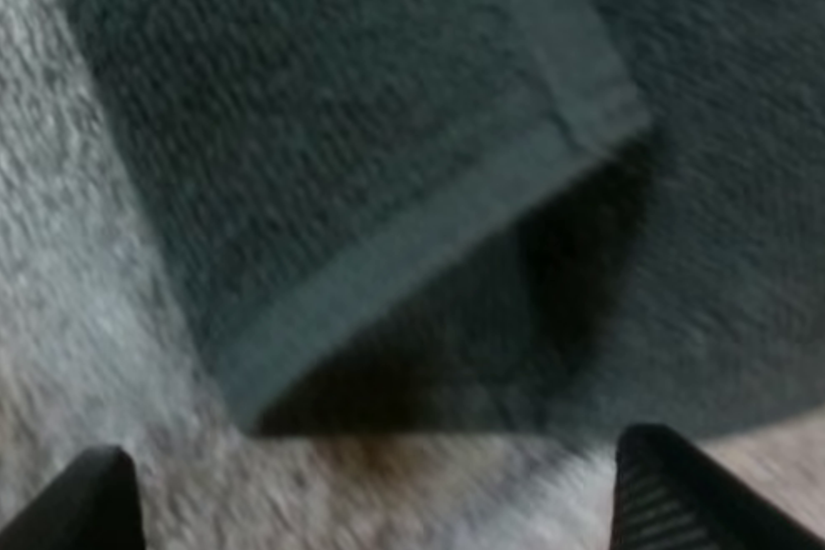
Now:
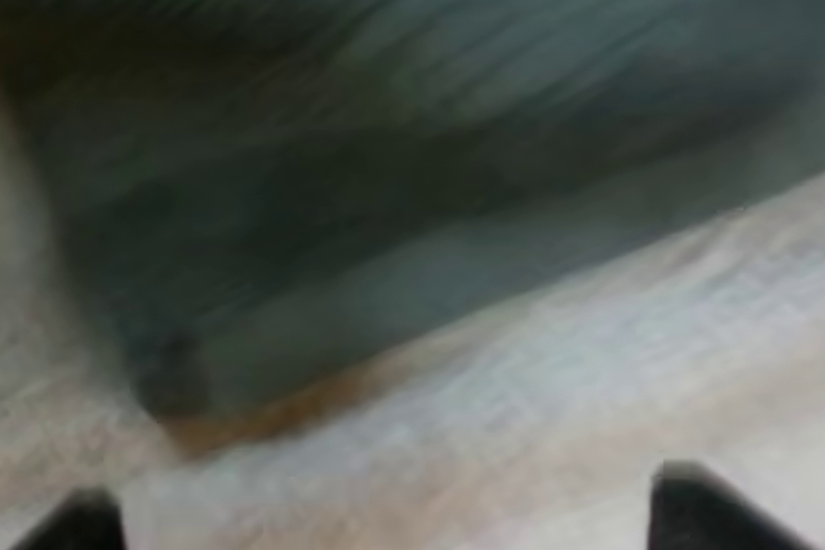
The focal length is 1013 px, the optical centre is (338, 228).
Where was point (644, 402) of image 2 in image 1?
out of view
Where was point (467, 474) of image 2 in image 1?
out of view
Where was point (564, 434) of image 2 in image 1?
out of view
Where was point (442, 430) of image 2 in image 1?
out of view
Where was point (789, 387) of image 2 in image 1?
out of view
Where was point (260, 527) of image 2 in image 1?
out of view
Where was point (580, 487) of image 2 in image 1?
out of view
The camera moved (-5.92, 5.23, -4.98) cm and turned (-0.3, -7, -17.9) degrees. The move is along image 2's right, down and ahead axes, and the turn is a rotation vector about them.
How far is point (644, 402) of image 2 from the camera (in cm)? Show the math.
In image 1: out of view, so can't triangulate
Depth ≈ 19.2 cm
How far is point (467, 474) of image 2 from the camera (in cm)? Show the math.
In image 1: out of view, so can't triangulate
Depth ≈ 18.6 cm
